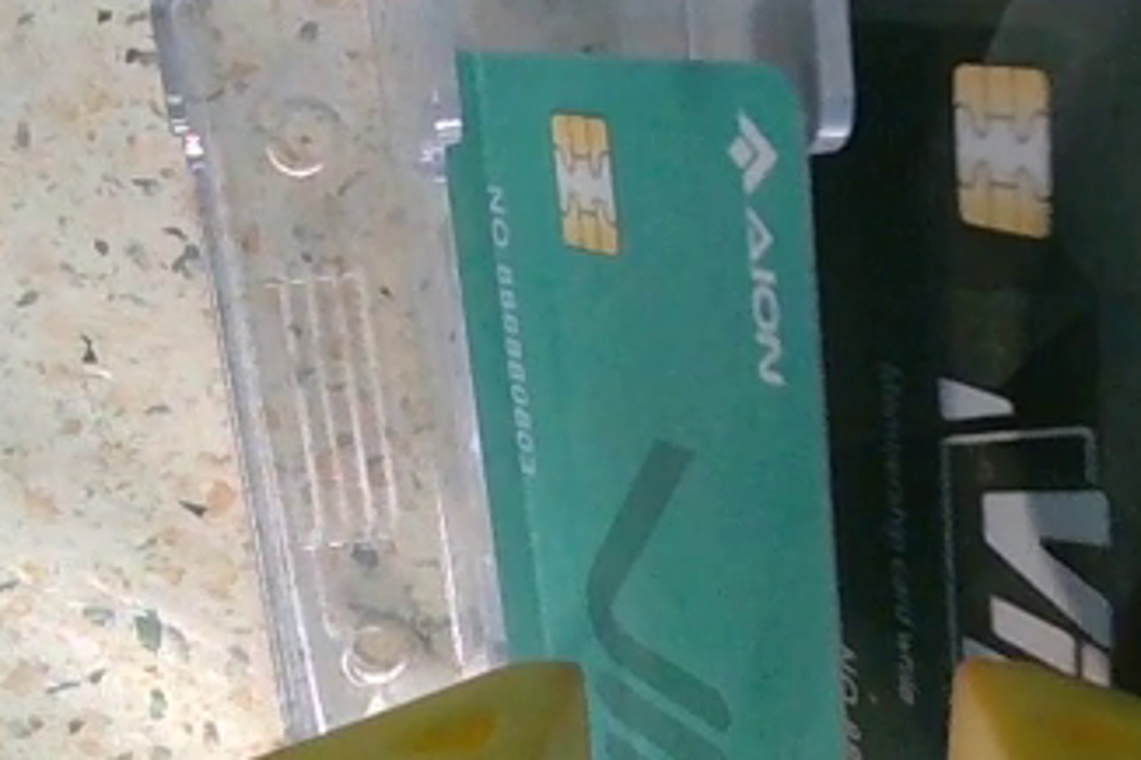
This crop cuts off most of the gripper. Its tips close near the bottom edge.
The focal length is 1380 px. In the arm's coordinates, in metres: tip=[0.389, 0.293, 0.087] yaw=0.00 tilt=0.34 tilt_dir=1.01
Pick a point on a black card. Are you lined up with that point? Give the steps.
Black card: at (1132, 383)
Where the gripper would land: (748, 670)
Error right in the picture ≈ 0.022 m
Error up in the picture ≈ 0.025 m
Picture right, in the arm's axes = (cos(yaw), sin(yaw)) = (cos(0.00), sin(0.00)) = (1.000, 0.000)
Picture up, in the arm's axes = (-sin(yaw), cos(yaw)) = (0.000, 1.000)
Move = error right · picture right + error up · picture up = 0.022 · (1.000, 0.000) + 0.025 · (0.000, 1.000) = (0.022, 0.025) m
Target = tip + move = (0.389, 0.293) + (0.022, 0.025) = (0.411, 0.318) m
Distance to move = √(0.022² + 0.025²) = 0.033 m
Lined up (within 0.02 m)? 0.033 ≥ 0.02, so no
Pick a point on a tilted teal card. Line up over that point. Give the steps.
Tilted teal card: at (645, 422)
Where the gripper would land: (748, 670)
Error right in the picture ≈ -0.006 m
Error up in the picture ≈ 0.016 m
Picture right, in the arm's axes = (cos(yaw), sin(yaw)) = (cos(0.00), sin(0.00)) = (1.000, 0.000)
Picture up, in the arm's axes = (-sin(yaw), cos(yaw)) = (0.000, 1.000)
Move = error right · picture right + error up · picture up = -0.006 · (1.000, 0.000) + 0.016 · (0.000, 1.000) = (-0.006, 0.016) m
Target = tip + move = (0.389, 0.293) + (-0.006, 0.016) = (0.383, 0.309) m
Distance to move = √((-0.006)² + 0.016²) = 0.017 m
Lined up already (within 0.02 m)? 0.017 < 0.02, so yes
